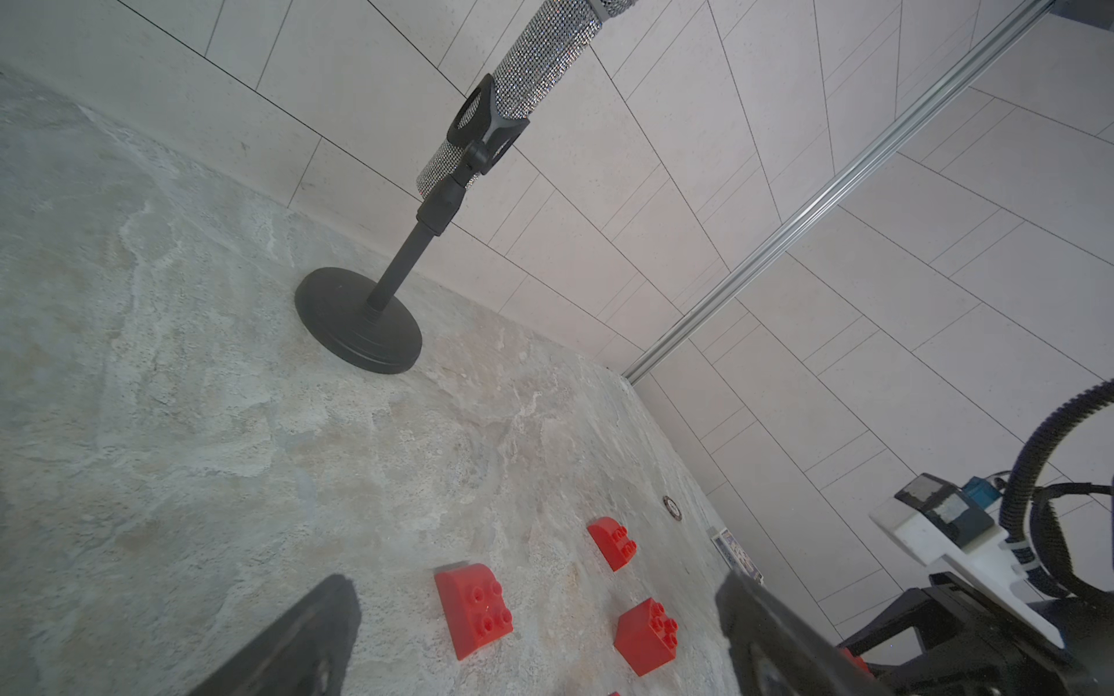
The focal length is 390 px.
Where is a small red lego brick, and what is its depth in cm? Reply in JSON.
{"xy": [477, 615], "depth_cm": 22.3}
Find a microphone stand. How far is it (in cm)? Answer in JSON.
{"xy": [354, 315], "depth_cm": 32.0}
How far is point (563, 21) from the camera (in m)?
0.24
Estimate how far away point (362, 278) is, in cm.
36.6
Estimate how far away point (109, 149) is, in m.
0.28
